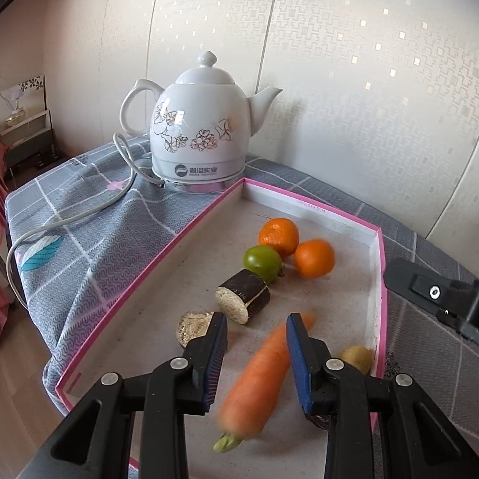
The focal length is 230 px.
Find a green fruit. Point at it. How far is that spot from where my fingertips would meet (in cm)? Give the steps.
Where the fingertips would meet: pixel (254, 318), depth: about 13.1 cm
Green fruit: pixel (262, 262), depth: about 19.2 cm
Ahead = object depth - fingertip depth = 19.2 - 13.1 = 6.1 cm
Right of the fingertips: about 0.6 cm
Down from the fingertips: about -3.1 cm
Total distance = sqrt(ahead^2 + right^2 + down^2) = sqrt(6.1^2 + 0.6^2 + (-3.1)^2) = 6.9 cm
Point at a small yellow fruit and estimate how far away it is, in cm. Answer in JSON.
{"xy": [357, 357], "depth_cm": 14.7}
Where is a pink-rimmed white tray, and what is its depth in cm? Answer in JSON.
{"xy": [378, 266], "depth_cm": 22.2}
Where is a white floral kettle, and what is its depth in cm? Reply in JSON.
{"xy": [202, 133], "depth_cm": 25.1}
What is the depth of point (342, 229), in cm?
27.9
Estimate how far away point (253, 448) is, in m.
0.112
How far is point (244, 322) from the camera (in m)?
0.170
